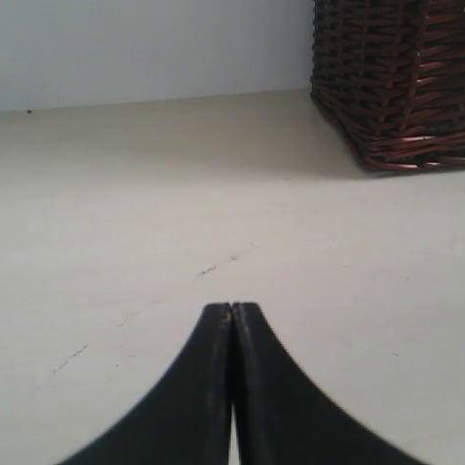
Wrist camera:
How far is the basket @ (432, 77) from the end of the gripper fingers? (in metres) Leave out the unit.
=> 0.375
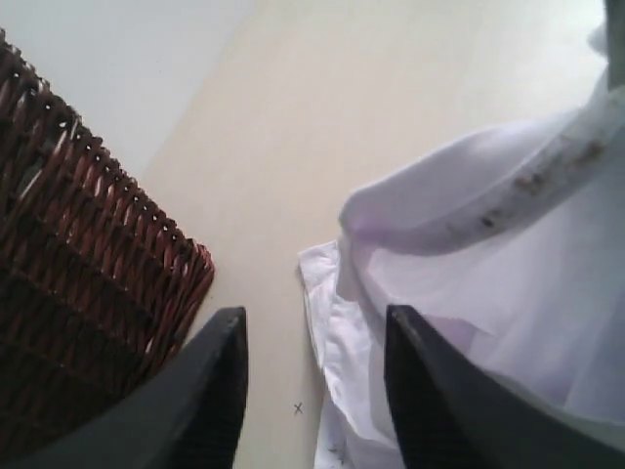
How far is the basket @ (79, 265) from the end of the gripper fingers? (in metres) Leave out the unit.
=> 0.312
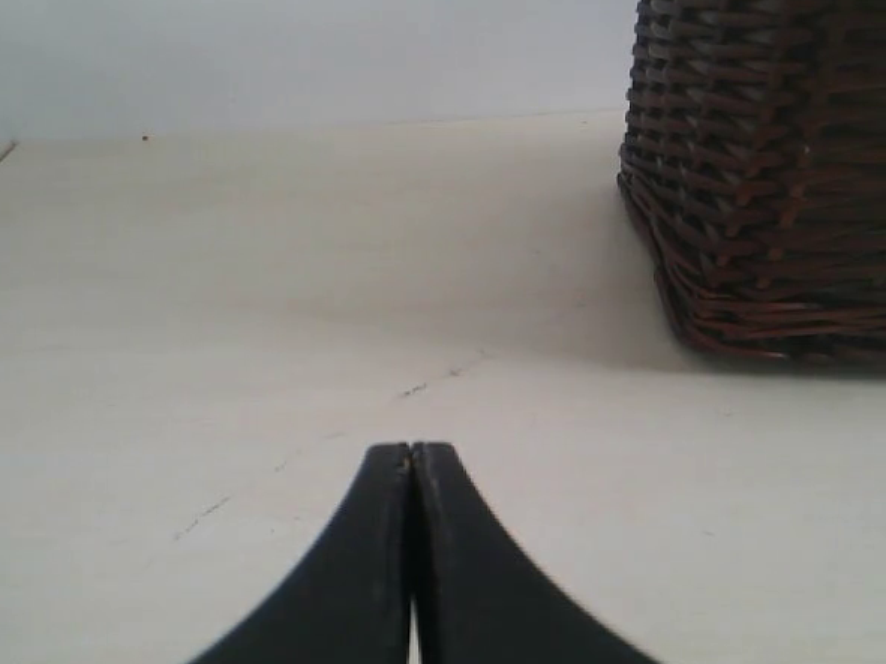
How far is the basket @ (766, 171) from the end of the gripper fingers? (in metres) Leave out the unit.
=> 0.285
